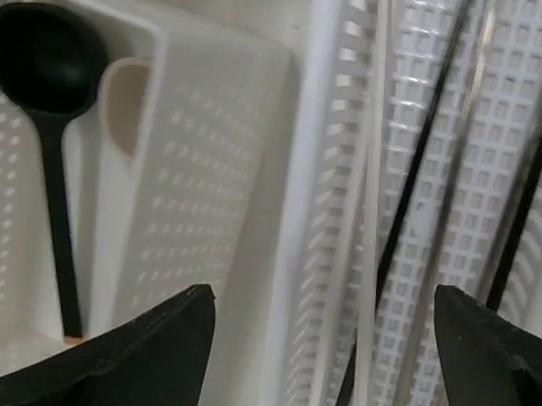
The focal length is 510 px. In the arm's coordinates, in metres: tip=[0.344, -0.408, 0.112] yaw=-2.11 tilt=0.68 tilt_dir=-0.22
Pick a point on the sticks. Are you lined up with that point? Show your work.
Sticks: pixel (405, 199)
Going straight down, the gripper lands at: (373, 231)
Error right in the image ≈ 0.015 m
Error up in the image ≈ 0.015 m
Image right, in the arm's axes = (cos(yaw), sin(yaw)) = (cos(-2.11), sin(-2.11)) = (-0.513, -0.858)
Image up, in the arm's axes = (-sin(yaw), cos(yaw)) = (0.858, -0.513)
Move = error right × image right + error up × image up = 0.015 × (-0.513, -0.858) + 0.015 × (0.858, -0.513) = (0.005, -0.021) m
New position = tip + move = (0.344, -0.408) + (0.005, -0.021) = (0.349, -0.429) m
Distance to move = √(0.005² + (-0.021)²) = 0.022 m
Lined up (within 0.02 m)? 0.022 ≥ 0.02, so no
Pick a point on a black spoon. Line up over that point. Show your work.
Black spoon: pixel (44, 65)
Going straight down, the gripper lands at: (373, 231)
Error right in the image ≈ -0.134 m
Error up in the image ≈ 0.072 m
Image right, in the arm's axes = (cos(yaw), sin(yaw)) = (cos(-2.11), sin(-2.11)) = (-0.513, -0.858)
Image up, in the arm's axes = (-sin(yaw), cos(yaw)) = (0.858, -0.513)
Move = error right × image right + error up × image up = -0.134 × (-0.513, -0.858) + 0.072 × (0.858, -0.513) = (0.131, 0.078) m
New position = tip + move = (0.344, -0.408) + (0.131, 0.078) = (0.475, -0.330) m
Distance to move = √(0.131² + 0.078²) = 0.152 m
Lined up before the move (within 0.02 m)? 0.152 ≥ 0.02, so no
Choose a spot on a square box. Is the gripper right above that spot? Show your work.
Square box: pixel (200, 156)
Going straight down, the gripper lands at: (373, 231)
Error right in the image ≈ -0.046 m
Error up in the image ≈ 0.038 m
Image right, in the arm's axes = (cos(yaw), sin(yaw)) = (cos(-2.11), sin(-2.11)) = (-0.513, -0.858)
Image up, in the arm's axes = (-sin(yaw), cos(yaw)) = (0.858, -0.513)
Move = error right × image right + error up × image up = -0.046 × (-0.513, -0.858) + 0.038 × (0.858, -0.513) = (0.056, 0.020) m
New position = tip + move = (0.344, -0.408) + (0.056, 0.020) = (0.400, -0.388) m
Distance to move = √(0.056² + 0.020²) = 0.059 m
Lined up (within 0.02 m)? 0.059 ≥ 0.02, so no
